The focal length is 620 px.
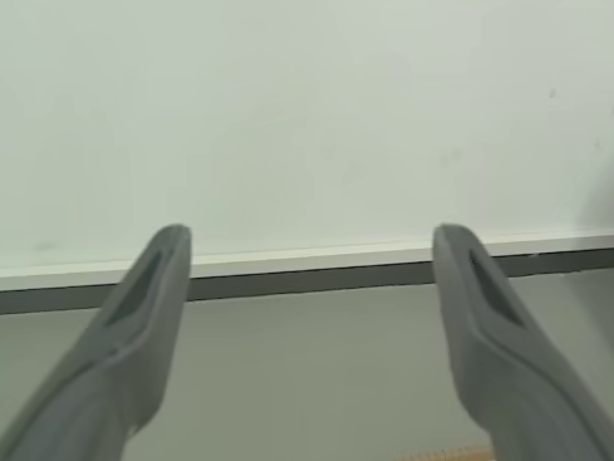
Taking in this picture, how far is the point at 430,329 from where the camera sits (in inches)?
31.38

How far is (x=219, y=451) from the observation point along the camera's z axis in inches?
25.91

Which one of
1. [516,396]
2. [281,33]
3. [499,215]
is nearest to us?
[516,396]

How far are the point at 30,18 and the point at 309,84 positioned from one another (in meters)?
0.29

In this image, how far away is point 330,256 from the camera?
80.7 centimetres

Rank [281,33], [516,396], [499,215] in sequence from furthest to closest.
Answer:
1. [499,215]
2. [281,33]
3. [516,396]

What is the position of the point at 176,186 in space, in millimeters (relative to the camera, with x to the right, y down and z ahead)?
(-154, -53, 729)

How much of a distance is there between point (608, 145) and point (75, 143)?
2.112ft

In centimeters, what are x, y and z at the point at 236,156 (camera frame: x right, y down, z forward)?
(-8.0, -8.7, 71.3)

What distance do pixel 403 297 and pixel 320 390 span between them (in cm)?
19.5

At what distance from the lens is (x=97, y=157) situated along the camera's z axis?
27.36 inches

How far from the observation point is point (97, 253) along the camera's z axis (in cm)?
77.4

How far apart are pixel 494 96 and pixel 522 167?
11.4 cm

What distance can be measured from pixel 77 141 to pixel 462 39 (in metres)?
0.44

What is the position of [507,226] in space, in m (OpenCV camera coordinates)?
(0.274, -0.005, 0.823)

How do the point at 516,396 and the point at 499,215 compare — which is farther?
the point at 499,215

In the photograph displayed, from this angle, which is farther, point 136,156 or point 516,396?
point 136,156

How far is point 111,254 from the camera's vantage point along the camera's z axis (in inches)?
30.63

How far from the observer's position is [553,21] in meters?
0.66

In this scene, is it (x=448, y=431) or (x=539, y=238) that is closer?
(x=448, y=431)

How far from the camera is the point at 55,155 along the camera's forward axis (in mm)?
685

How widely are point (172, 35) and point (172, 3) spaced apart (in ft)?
0.11

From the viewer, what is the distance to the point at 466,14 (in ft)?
2.10
